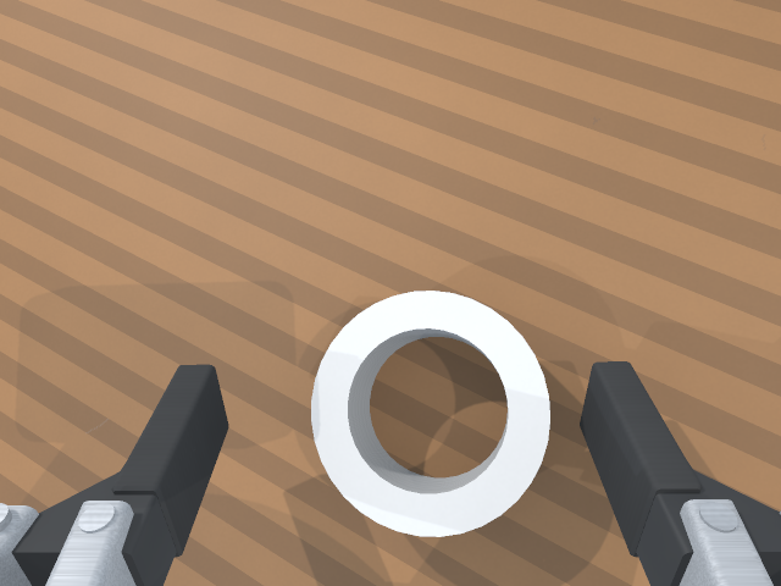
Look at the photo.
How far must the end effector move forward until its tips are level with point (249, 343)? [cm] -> Close to 2.7 cm.
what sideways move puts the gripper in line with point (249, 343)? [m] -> It comes to 0.038 m to the left.
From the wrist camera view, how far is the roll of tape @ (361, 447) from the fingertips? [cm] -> I estimate 1.4 cm.
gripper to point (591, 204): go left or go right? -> Easy: right.
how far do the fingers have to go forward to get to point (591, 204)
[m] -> About 0.035 m, forward only.
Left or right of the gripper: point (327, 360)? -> Left!
